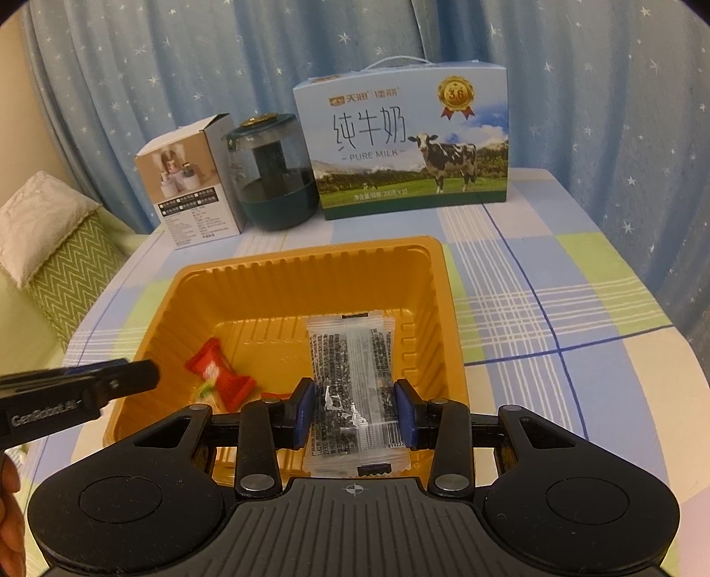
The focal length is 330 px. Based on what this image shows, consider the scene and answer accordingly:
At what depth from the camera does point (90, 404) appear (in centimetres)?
10.7

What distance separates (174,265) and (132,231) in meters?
1.00

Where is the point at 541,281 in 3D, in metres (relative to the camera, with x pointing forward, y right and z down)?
(0.322, 0.205, -0.028)

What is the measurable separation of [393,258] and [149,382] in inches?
8.61

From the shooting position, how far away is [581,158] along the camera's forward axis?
0.49 meters

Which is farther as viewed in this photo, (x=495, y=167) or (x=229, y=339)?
(x=495, y=167)

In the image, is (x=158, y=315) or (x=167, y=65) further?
(x=167, y=65)

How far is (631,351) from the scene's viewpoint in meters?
0.24

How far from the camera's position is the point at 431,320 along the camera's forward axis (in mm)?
251

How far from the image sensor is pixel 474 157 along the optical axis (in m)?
0.40

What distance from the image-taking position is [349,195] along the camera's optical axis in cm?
45.7

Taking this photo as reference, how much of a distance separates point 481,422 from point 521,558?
5.3 cm

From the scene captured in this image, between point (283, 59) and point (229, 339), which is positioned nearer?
point (229, 339)

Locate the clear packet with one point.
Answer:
(351,381)

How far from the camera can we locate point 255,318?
350 mm

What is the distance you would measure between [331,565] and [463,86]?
1.498ft

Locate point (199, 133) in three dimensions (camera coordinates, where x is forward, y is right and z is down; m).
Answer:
(0.390, -0.221, -0.247)

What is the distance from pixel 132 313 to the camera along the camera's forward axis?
16.33 inches
